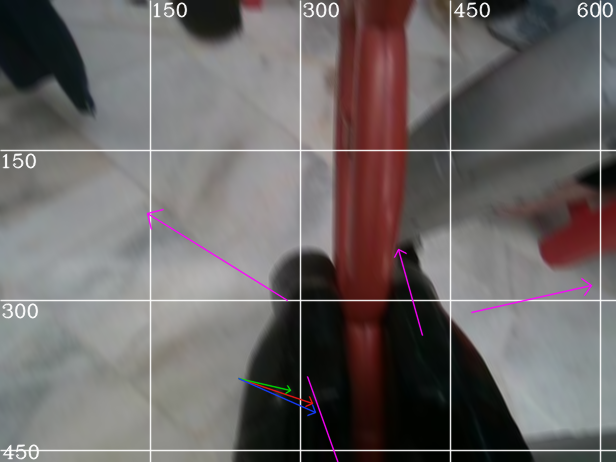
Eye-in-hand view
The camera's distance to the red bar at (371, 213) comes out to 0.066 m.
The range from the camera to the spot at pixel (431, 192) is 0.282 m.
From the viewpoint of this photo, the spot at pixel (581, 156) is 0.213 m away.
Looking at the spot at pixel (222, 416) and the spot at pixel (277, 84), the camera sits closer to the spot at pixel (222, 416).
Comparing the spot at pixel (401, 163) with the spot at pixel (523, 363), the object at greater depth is the spot at pixel (523, 363).
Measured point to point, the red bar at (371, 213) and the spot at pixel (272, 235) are 0.751 m apart.
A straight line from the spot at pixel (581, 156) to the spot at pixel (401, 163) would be 0.200 m long.
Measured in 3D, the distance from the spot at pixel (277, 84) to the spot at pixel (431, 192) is 0.747 m.
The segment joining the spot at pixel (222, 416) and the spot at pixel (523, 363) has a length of 0.592 m.
